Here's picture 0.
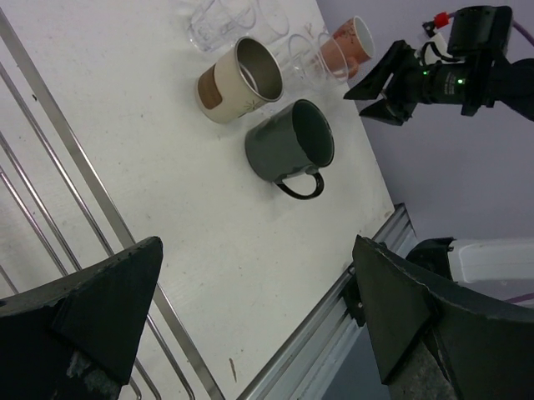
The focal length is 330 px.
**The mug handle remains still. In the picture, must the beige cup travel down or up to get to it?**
down

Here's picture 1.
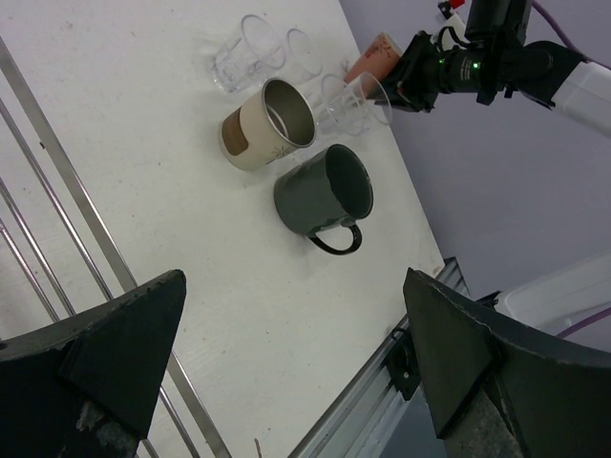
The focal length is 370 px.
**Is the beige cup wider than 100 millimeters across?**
no

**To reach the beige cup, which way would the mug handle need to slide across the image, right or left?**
left

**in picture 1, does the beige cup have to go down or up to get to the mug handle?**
down

